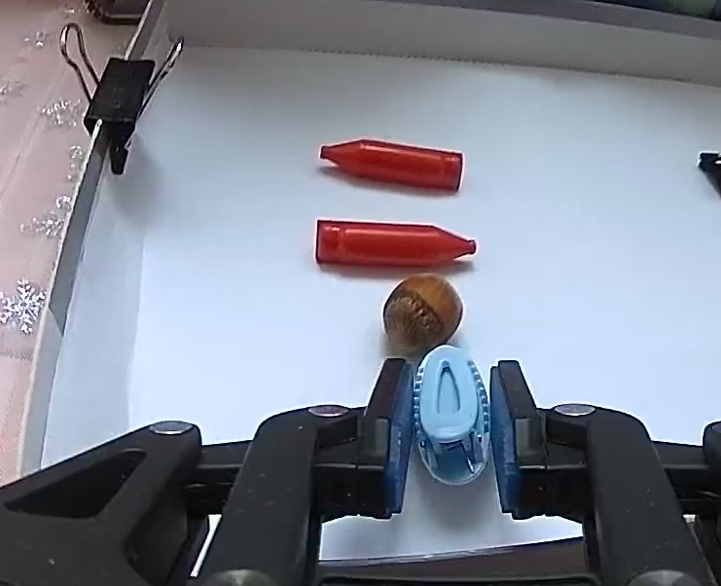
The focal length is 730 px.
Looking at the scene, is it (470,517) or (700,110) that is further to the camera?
(700,110)

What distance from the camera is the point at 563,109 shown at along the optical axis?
28.0 centimetres

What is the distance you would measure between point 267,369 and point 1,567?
11.9 centimetres

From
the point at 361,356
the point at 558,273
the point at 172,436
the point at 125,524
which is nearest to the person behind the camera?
the point at 125,524

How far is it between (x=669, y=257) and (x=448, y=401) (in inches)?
4.87

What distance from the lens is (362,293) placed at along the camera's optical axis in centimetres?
20.3

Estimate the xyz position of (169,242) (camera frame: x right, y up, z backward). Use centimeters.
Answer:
(-5.6, 1.4, -20.6)

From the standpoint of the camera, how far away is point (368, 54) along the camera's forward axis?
11.38 inches

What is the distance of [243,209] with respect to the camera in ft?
0.720

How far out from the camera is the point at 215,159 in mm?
233

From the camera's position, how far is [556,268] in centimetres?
21.9

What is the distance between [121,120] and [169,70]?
0.079 metres

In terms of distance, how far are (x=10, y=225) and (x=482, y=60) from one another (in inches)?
7.88

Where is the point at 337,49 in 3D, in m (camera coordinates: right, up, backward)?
(-0.011, 0.099, -0.286)

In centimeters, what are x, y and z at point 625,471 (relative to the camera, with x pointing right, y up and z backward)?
(3.2, -2.3, -8.5)

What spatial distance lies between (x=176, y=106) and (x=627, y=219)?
0.539 ft

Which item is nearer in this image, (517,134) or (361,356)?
(361,356)

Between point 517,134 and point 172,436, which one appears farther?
point 517,134

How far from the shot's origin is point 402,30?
28.5 cm

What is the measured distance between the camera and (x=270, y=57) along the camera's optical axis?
10.96 inches

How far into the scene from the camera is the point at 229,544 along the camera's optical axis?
7.3 cm

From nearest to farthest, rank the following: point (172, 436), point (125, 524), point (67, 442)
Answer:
1. point (125, 524)
2. point (172, 436)
3. point (67, 442)

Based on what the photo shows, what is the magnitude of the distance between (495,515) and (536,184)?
127 mm
